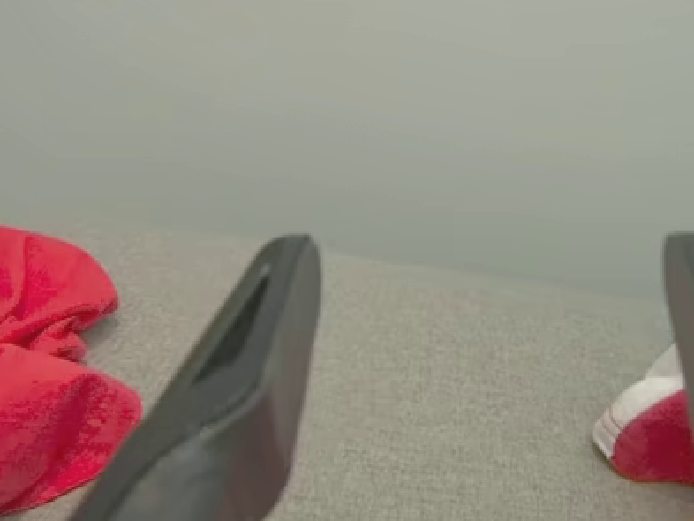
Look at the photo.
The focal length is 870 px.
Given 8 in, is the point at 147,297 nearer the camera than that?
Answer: nope
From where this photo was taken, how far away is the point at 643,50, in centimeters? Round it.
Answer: approx. 66 cm
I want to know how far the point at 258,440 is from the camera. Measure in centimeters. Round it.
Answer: approx. 9 cm
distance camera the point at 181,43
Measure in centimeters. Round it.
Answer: approx. 71 cm
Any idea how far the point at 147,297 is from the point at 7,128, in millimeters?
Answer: approx. 407 mm
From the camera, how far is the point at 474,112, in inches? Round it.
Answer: approx. 28 in
